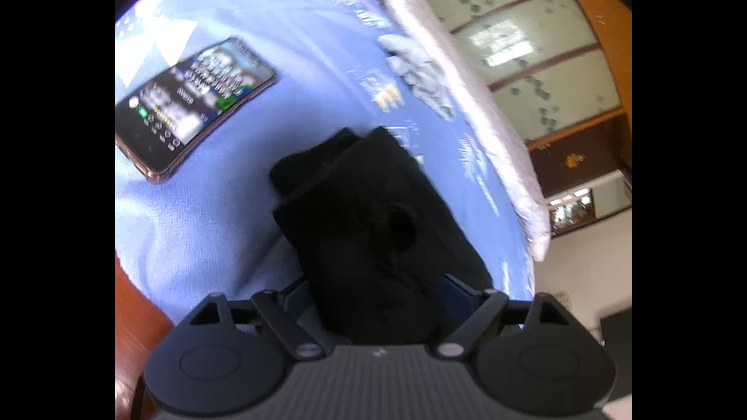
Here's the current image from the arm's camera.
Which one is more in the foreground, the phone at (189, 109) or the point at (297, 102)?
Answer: phone at (189, 109)
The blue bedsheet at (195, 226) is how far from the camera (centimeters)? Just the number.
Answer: 11.6
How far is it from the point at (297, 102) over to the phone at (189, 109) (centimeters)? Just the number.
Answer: 11.7
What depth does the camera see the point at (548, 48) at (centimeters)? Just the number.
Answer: 138.3
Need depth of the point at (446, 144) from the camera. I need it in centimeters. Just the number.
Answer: 54.1
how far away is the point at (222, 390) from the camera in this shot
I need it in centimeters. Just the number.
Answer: 3.7
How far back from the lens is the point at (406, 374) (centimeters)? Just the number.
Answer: 5.0
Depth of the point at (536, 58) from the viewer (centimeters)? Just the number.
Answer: 150.7
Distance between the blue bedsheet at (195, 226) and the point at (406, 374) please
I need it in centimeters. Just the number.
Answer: 14.1
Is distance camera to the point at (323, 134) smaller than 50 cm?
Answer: yep
